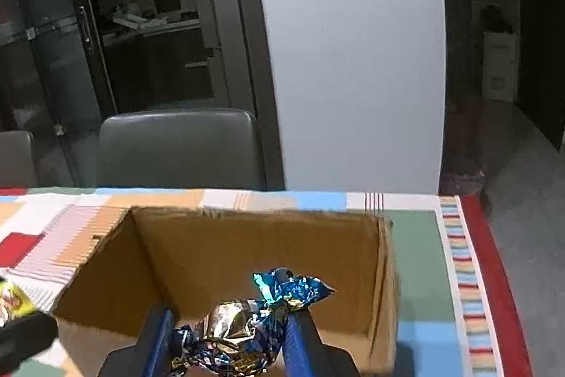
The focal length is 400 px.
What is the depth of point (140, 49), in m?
3.446
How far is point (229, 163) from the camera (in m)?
0.736
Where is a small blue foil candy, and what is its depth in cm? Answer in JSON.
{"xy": [237, 342], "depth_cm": 10.9}
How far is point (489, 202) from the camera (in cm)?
169.3
